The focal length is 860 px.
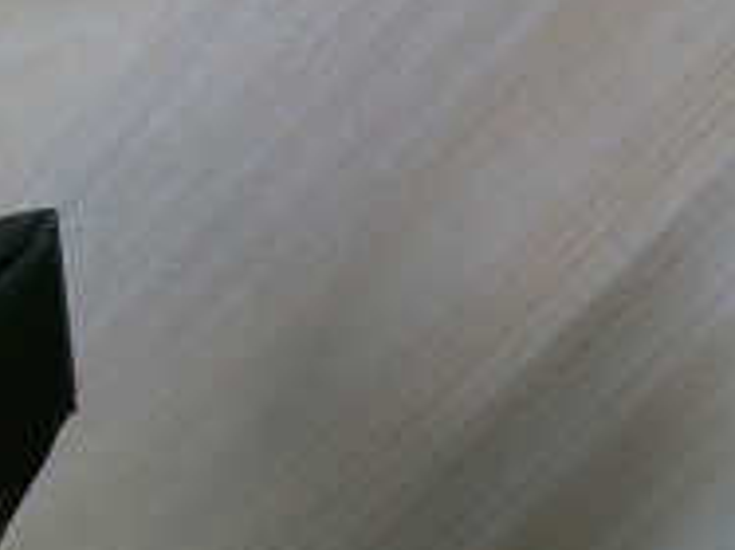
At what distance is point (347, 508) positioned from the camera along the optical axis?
132mm

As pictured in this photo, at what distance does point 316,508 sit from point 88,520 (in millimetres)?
36

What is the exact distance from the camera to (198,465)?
0.14 metres

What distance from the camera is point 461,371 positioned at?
13.1 cm

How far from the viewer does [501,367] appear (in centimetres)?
13.1

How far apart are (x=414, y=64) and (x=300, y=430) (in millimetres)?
60

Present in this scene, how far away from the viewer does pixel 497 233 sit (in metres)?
0.13

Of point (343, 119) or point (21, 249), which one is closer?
point (21, 249)

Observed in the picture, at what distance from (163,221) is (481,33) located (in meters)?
0.06

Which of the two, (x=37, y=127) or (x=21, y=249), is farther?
(x=37, y=127)

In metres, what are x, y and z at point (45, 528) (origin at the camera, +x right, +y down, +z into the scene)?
(-0.050, 0.039, 0.137)

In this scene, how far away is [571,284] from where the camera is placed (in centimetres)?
13.0

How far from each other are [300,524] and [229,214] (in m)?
0.05

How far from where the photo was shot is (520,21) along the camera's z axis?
0.13 metres

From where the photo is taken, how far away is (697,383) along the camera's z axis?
0.13m

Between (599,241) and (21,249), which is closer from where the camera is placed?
(21,249)

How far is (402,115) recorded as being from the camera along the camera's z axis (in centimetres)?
13.3

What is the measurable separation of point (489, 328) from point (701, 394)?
33mm

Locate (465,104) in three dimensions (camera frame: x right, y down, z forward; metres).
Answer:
(0.016, -0.027, 0.133)

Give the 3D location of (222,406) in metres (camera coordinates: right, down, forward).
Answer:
(-0.022, 0.020, 0.135)

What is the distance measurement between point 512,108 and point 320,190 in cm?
3.3
